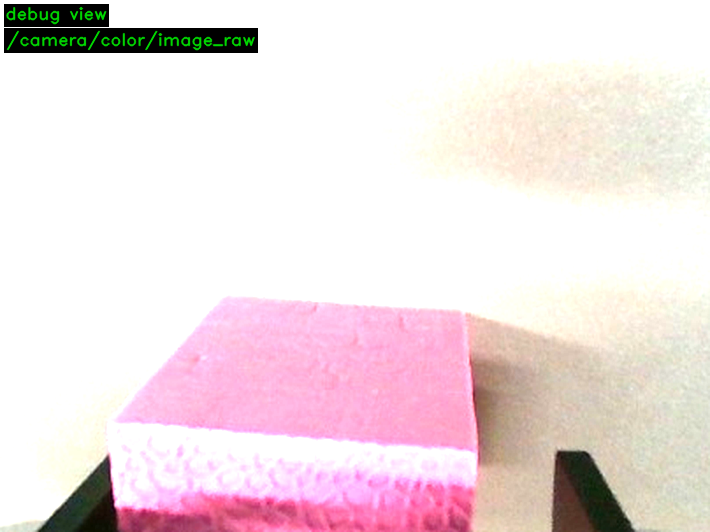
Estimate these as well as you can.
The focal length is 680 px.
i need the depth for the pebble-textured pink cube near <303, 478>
roughly 11.3 cm

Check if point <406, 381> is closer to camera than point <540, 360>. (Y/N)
Y

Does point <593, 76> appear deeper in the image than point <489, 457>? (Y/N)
N

